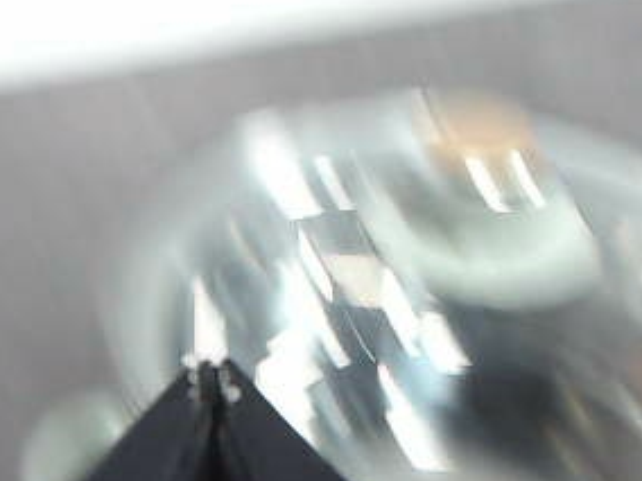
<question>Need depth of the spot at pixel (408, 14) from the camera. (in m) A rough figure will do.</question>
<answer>roughly 0.90 metres</answer>
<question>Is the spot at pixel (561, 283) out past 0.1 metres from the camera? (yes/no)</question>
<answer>yes</answer>
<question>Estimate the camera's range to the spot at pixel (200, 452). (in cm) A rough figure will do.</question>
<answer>roughly 11 centimetres</answer>
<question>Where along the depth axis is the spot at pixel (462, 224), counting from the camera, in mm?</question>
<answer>roughly 310 millimetres</answer>
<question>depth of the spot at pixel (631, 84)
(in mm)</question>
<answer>roughly 797 millimetres</answer>
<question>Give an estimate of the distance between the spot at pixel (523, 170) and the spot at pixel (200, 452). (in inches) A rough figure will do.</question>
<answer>roughly 8 inches</answer>
